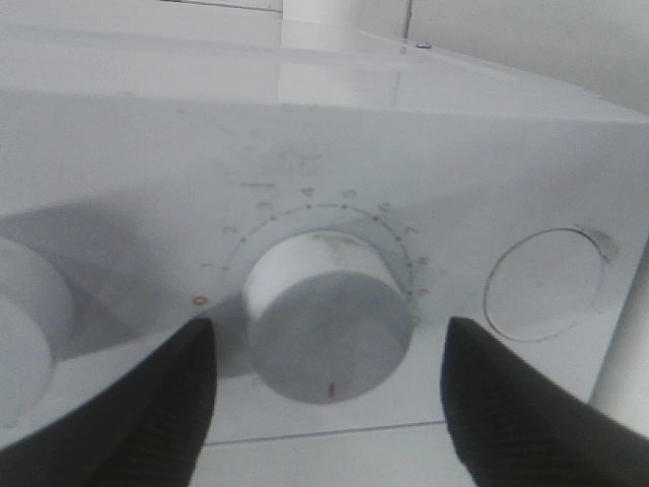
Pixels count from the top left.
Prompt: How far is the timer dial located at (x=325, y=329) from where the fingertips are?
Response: 1.4 cm

